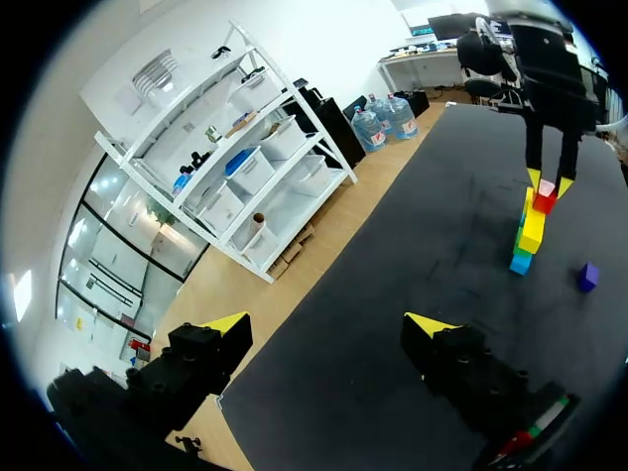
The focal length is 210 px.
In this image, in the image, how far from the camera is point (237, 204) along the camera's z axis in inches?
50.69

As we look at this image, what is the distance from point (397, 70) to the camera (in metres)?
2.042

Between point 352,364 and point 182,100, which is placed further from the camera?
point 182,100

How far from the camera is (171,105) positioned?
0.882 metres

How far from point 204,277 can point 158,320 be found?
1487 millimetres

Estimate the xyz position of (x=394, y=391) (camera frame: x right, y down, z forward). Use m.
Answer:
(0.109, 0.218, 0.216)

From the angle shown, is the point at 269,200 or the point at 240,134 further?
the point at 269,200

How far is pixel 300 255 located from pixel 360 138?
1.275 meters

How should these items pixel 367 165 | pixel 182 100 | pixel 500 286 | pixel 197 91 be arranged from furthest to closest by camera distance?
pixel 367 165, pixel 197 91, pixel 182 100, pixel 500 286

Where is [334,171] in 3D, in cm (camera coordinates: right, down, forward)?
(17.6, -55.6, 173.7)

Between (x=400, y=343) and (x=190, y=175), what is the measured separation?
1362 mm

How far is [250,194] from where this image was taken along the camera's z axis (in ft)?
4.425

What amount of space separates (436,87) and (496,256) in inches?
125.96

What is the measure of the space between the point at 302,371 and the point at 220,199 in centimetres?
114.8

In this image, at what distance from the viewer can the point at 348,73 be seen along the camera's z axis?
178.4cm

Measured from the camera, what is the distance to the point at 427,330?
0.072 meters

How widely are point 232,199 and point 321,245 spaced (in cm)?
70.8

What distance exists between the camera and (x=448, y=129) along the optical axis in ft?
1.519

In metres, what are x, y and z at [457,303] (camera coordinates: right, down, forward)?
(0.208, 0.099, 0.239)

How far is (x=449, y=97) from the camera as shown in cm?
175.0

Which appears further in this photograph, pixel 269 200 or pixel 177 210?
pixel 269 200

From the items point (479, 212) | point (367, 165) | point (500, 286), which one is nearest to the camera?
point (500, 286)

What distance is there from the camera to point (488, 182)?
306 millimetres
